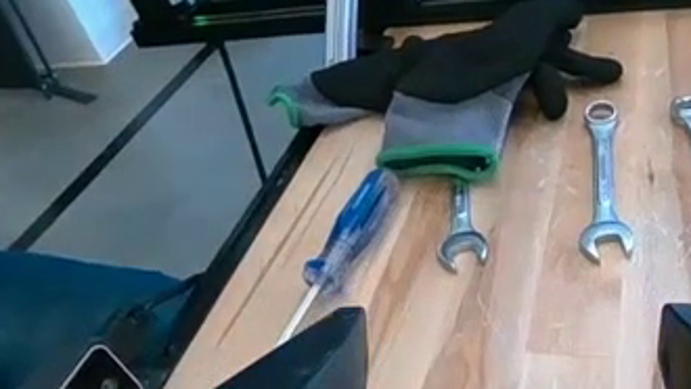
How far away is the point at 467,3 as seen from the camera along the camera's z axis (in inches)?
23.31

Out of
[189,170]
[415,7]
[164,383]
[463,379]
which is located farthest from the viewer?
[189,170]

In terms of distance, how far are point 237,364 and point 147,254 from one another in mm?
1531

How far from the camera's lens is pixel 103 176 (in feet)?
7.232

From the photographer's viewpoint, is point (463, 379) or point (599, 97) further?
point (599, 97)

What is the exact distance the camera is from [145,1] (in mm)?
729

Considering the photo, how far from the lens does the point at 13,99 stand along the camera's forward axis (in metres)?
2.822

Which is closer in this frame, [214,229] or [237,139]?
[214,229]

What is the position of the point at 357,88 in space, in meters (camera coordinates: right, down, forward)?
(0.011, -0.080, 0.525)

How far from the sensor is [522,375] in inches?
12.12

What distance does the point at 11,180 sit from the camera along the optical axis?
231.3cm

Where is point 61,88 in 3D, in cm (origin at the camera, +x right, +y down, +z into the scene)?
(-103.1, -38.8, 270.9)

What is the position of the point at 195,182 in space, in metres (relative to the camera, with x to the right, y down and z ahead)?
(-0.419, -0.031, 2.041)

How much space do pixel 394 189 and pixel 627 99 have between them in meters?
0.176

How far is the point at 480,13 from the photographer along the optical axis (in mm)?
594

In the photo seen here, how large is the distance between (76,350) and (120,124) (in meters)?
2.198

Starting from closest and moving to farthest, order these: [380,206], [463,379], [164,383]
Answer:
1. [463,379]
2. [164,383]
3. [380,206]

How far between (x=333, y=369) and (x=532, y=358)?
25.2 centimetres

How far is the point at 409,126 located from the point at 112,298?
37.5 centimetres

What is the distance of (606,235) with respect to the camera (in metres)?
0.355

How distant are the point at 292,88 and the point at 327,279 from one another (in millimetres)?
210

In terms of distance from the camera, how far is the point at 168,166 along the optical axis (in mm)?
2150
